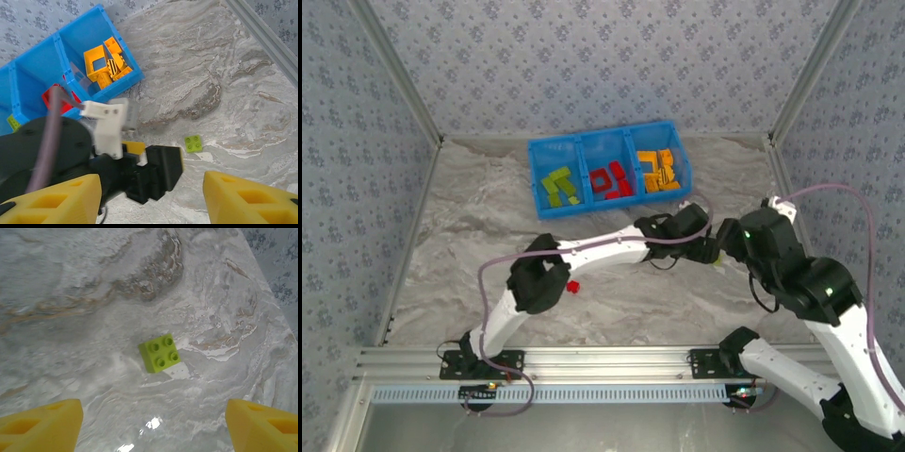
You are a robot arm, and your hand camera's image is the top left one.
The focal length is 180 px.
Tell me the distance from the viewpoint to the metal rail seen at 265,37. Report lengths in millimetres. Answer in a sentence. Measured from the camera, the metal rail seen at 265,37 is 444 mm away.
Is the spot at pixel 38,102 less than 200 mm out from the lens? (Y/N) N
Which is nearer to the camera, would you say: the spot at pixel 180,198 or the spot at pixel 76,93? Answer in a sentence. Checking the spot at pixel 180,198 against the spot at pixel 76,93, the one with less depth is the spot at pixel 180,198.
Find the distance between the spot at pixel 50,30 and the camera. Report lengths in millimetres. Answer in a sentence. Relative to the camera, the spot at pixel 50,30 sits at a depth of 603 mm.
